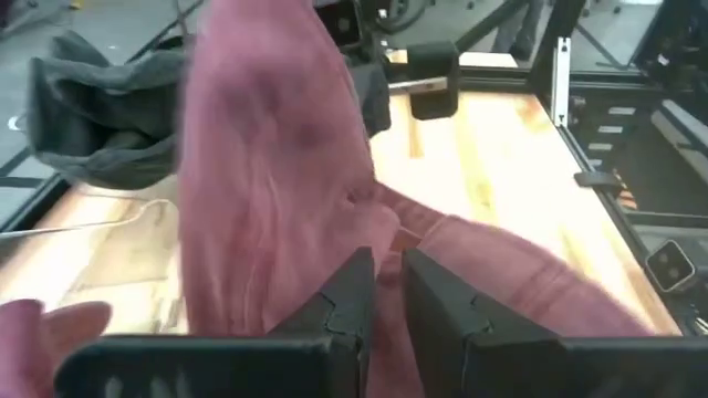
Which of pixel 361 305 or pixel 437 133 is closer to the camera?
pixel 361 305

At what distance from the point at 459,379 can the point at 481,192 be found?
459mm

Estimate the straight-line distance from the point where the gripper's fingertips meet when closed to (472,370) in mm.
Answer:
53

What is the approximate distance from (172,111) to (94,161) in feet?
0.266

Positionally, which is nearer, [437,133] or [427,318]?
[427,318]

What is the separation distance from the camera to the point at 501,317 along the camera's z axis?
6.4cm

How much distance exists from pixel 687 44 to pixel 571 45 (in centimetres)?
20.2

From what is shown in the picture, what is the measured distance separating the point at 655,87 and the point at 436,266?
32.79 inches

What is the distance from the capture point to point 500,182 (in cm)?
50.9

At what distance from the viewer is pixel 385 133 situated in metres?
0.592

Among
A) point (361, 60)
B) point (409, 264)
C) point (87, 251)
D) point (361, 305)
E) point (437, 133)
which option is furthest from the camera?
point (437, 133)

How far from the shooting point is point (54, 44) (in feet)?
1.049

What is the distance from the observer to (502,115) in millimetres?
640

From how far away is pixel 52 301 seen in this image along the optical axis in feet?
1.207

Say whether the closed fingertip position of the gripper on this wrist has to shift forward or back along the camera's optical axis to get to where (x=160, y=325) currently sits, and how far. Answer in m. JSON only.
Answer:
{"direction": "forward", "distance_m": 0.240}

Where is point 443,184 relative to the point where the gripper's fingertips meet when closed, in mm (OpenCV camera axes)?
(112, -45, 397)

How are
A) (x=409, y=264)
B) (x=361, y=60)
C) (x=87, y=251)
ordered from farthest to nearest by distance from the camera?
(x=87, y=251) → (x=361, y=60) → (x=409, y=264)

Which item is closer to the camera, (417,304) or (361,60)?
(417,304)

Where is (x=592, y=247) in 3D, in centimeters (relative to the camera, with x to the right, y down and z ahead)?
(28.4, 5.4, 42.8)

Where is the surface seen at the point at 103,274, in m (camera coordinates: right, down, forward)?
(-0.280, 0.080, 0.393)

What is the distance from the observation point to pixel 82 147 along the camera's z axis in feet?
1.096

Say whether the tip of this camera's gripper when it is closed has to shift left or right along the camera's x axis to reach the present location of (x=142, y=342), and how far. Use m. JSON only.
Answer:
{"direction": "left", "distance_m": 0.031}

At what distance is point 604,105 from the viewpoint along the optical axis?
2.277 ft

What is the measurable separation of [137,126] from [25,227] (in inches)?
9.24

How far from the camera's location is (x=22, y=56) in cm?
272.6

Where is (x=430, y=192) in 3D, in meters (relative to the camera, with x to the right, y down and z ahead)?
(0.102, -0.013, 0.493)

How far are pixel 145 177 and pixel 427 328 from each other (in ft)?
1.158
